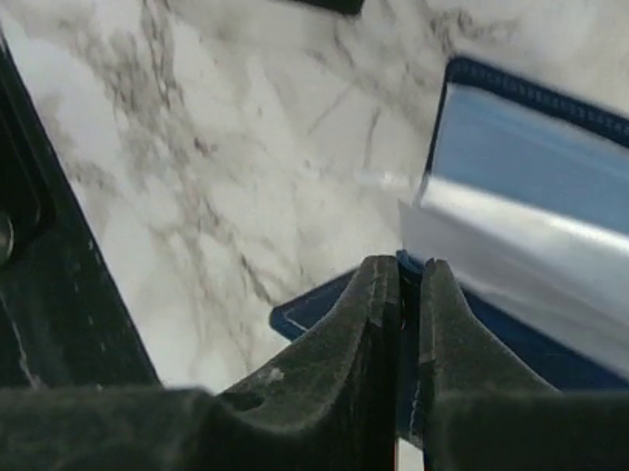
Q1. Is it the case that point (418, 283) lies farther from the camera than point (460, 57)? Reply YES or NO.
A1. NO

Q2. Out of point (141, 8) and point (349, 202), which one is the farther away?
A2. point (141, 8)

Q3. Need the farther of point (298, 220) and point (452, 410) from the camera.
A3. point (298, 220)

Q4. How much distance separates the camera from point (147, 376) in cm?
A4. 32.4 centimeters

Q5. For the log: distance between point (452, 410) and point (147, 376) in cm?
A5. 30.6 centimeters

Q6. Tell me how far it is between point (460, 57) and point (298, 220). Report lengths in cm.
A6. 9.5 centimeters

